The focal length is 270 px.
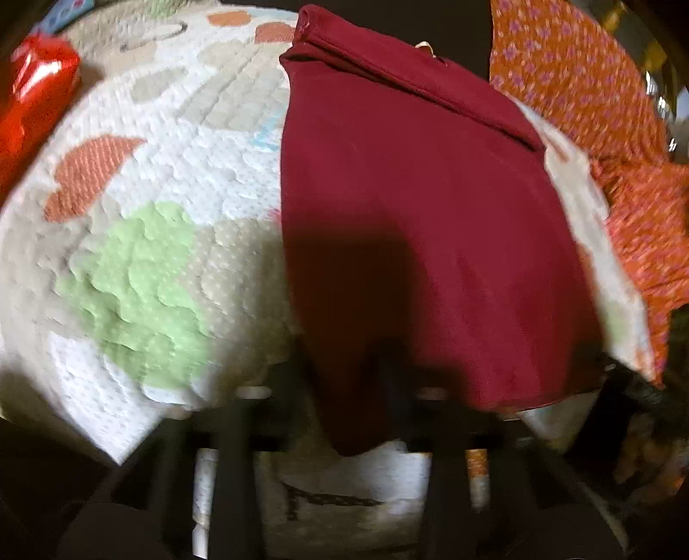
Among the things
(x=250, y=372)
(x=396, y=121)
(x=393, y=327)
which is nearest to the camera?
(x=250, y=372)

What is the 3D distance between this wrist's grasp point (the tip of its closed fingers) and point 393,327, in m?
0.030

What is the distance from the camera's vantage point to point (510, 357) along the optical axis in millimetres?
152

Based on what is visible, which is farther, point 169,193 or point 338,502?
point 169,193

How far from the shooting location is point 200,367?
104 millimetres

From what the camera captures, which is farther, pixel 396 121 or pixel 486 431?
pixel 396 121

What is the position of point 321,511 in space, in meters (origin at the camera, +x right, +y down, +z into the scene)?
(-0.010, 0.118, 0.099)

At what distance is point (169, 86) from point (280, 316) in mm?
247

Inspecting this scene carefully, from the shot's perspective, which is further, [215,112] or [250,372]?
[215,112]

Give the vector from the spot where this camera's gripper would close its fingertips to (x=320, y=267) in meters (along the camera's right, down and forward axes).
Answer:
(-0.010, -0.042, 0.004)

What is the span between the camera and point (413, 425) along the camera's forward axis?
0.066 metres

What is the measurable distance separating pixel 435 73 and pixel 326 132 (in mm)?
239

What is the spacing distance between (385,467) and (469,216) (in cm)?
18.1

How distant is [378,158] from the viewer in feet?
0.587

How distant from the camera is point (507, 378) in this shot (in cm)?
14.7

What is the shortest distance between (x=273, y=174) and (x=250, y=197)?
0.082 ft

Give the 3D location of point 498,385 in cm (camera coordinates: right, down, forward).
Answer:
(10.2, 6.8, 14.3)

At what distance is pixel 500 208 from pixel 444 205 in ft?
0.232

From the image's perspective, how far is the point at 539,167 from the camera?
264mm

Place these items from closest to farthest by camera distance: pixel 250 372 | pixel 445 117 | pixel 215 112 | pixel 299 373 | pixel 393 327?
pixel 299 373, pixel 250 372, pixel 393 327, pixel 215 112, pixel 445 117

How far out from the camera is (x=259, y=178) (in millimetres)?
152

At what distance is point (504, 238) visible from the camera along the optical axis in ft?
0.625

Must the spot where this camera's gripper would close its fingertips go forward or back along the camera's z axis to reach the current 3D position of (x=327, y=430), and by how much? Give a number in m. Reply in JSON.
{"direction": "back", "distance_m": 0.019}

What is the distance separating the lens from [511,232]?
197mm

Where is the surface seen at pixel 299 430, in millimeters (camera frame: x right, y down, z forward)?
(-19, 69, 109)

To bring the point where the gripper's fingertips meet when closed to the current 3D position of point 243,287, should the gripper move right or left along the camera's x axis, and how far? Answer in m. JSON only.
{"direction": "left", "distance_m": 0.047}

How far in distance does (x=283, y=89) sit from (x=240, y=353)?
234mm
